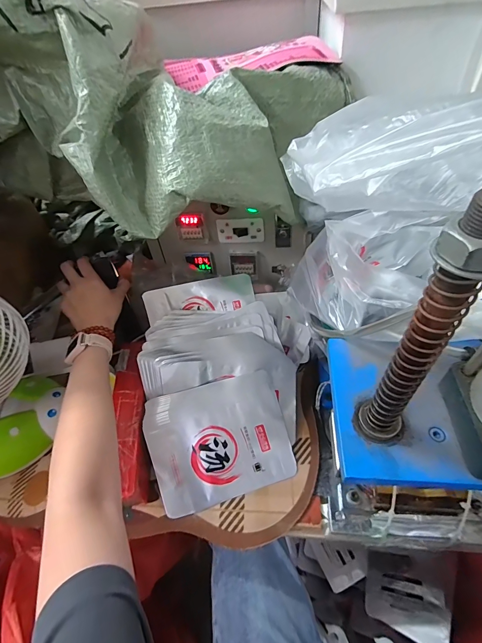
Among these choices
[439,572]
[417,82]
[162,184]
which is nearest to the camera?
[162,184]

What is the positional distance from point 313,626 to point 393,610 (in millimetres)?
179

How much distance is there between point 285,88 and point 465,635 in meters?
0.815

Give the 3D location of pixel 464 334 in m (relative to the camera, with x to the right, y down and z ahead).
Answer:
(0.172, 0.010, 0.250)

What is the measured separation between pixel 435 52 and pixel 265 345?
43.2 cm

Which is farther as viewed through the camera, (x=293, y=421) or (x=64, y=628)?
(x=293, y=421)

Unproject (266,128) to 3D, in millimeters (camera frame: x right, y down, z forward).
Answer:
(27, -202, 340)

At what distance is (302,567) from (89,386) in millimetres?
582

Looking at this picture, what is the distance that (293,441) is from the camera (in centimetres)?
46.1

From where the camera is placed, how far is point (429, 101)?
17.11 inches

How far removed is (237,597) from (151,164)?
21.24 inches

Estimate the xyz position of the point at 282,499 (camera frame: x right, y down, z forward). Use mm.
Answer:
(54, 232, 422)

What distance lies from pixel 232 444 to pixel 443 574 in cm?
44.0

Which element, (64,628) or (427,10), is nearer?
(64,628)

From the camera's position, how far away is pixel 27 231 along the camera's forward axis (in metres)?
0.689

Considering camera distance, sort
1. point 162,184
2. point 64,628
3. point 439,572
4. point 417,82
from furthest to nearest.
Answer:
point 439,572, point 417,82, point 162,184, point 64,628

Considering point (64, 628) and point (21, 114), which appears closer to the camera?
point (64, 628)

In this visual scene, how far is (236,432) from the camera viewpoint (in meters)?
0.445

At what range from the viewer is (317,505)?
0.416 metres

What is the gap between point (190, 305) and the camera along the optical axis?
530mm

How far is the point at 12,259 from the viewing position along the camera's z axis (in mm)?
649

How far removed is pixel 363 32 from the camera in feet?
1.288

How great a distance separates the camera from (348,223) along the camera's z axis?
0.313 metres
